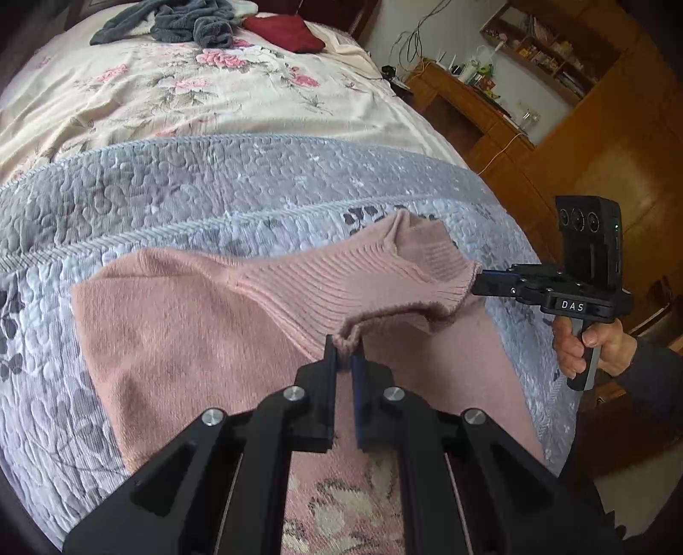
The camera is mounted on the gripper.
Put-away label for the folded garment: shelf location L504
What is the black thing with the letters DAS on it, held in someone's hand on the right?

A hand-held gripper

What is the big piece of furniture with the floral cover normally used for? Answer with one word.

Sleeping

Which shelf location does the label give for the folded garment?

The label gives shelf location L504.

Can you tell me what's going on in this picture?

Two black grippers, one of them held by a person's hand on the right, are holding a pink knit garment over a bed with a quilted, floral cover in a room with wooden furniture.

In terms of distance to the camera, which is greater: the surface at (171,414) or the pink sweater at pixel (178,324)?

pink sweater at pixel (178,324)

